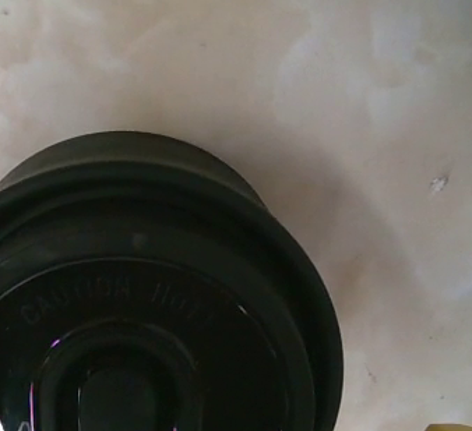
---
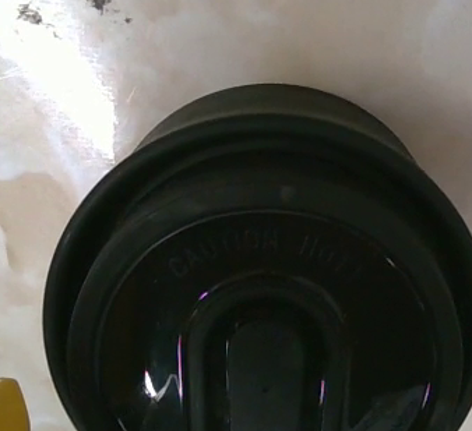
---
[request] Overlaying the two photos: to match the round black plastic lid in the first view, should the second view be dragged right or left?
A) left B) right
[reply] A)
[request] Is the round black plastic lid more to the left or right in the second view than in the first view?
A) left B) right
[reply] B)
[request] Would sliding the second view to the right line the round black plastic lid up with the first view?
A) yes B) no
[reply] B)
